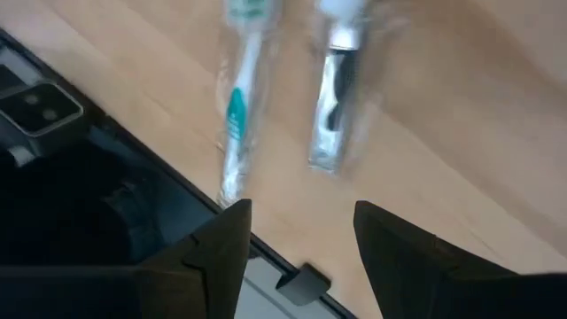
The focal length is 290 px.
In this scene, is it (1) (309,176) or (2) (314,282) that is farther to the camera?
(2) (314,282)

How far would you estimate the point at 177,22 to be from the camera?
0.518 feet

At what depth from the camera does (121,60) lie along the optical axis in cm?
19.7

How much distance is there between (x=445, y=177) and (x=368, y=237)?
0.068 metres

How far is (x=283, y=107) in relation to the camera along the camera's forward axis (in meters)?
0.156

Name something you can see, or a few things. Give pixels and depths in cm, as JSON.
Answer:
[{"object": "teal toothbrush", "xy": [236, 124], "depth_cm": 16.5}]

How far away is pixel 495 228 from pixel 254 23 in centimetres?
14.8

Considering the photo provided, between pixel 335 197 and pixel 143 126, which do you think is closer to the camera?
pixel 335 197

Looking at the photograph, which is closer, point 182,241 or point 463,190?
point 182,241

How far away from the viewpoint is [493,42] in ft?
0.329

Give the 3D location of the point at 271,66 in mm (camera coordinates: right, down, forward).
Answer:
(-5, -48, 146)

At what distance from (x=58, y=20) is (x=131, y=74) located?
69 mm

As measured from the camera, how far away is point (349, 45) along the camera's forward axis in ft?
0.377

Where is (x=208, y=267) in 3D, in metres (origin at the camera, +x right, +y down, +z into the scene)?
(-0.015, 0.023, 0.061)

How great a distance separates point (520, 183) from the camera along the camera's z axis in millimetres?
121

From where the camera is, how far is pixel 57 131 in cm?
21.2

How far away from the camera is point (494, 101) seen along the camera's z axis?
10.9 cm

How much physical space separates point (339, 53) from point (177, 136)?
142mm
